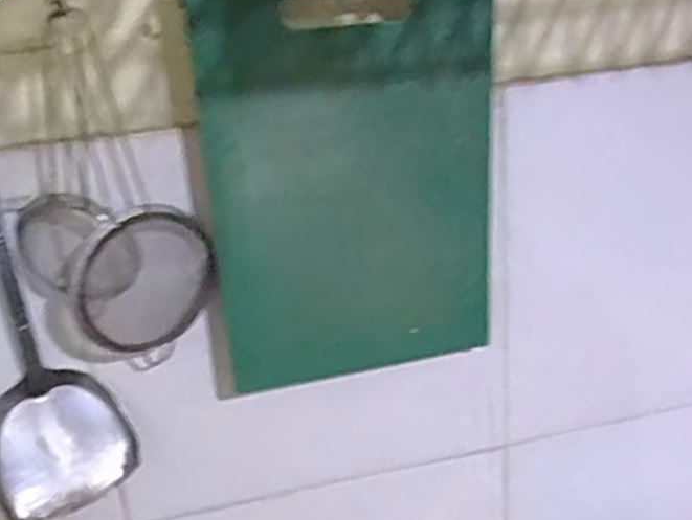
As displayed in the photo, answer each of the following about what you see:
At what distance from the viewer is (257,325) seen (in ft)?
1.73

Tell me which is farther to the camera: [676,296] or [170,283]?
[676,296]

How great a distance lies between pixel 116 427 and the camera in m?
0.55

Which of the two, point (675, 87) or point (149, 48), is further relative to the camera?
point (675, 87)

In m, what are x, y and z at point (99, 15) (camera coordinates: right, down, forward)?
(-0.149, -0.148, 0.476)

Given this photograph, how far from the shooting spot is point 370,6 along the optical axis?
49.5cm

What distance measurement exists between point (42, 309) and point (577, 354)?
1.359ft

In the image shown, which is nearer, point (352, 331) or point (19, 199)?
point (19, 199)

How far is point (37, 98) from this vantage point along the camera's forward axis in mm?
486

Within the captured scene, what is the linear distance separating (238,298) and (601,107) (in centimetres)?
29.4

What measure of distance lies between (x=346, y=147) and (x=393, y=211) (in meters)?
0.06

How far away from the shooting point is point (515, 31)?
522 millimetres

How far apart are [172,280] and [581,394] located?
0.35 meters

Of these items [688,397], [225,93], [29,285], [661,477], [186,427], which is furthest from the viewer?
[661,477]

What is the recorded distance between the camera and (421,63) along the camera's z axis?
1.612 ft

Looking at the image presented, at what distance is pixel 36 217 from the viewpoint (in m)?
0.50

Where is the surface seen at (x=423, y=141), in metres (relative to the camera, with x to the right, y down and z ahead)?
(0.051, -0.078, 0.513)

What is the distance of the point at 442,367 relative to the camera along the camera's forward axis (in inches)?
24.77

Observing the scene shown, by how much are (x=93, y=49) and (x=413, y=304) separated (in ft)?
0.86

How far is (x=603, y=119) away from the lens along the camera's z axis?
1.877 ft

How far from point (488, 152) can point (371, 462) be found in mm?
276

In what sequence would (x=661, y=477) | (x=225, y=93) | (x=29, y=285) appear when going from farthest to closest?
(x=661, y=477) > (x=29, y=285) > (x=225, y=93)

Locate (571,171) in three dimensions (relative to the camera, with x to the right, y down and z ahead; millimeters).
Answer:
(168, -66, 579)
